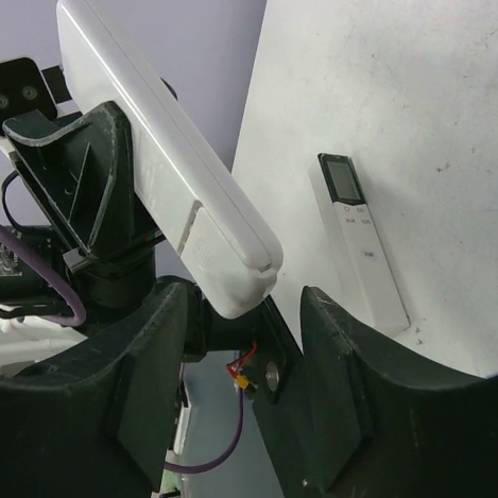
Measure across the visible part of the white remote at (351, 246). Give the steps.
Actual size ≈ 3.5 cm
Edges: (332, 254), (378, 237)
Size in the image = sqrt((378 - 332)^2 + (254 - 237)^2) = 49 px
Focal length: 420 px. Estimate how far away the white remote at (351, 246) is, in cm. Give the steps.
Depth = focal length * actual size / size in the image = 420 * 3.5 / 49 = 30.0 cm
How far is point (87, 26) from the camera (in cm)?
15.0
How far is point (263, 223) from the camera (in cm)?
13.7
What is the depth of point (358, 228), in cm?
30.5
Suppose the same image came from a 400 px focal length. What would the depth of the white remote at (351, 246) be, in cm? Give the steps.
Depth = focal length * actual size / size in the image = 400 * 3.5 / 49 = 28.6 cm
